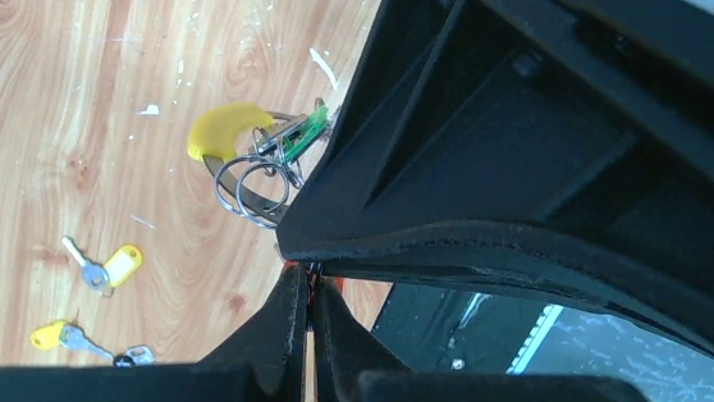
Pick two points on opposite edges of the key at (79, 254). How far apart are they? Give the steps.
Physical size ≈ 5.4 cm
Opposite edges: (65, 237), (104, 286)
Apparent size = √((104 - 65)² + (286 - 237)²) = 63 px
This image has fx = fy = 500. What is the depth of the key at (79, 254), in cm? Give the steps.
Distance from the camera = focal length × physical size / apparent size = 500 × 5.4 / 63 = 42.9 cm
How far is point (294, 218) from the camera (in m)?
0.132
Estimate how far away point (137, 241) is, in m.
0.425
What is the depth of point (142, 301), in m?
0.445
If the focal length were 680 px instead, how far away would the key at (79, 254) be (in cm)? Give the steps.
Distance from the camera = focal length × physical size / apparent size = 680 × 5.4 / 63 = 58.3 cm
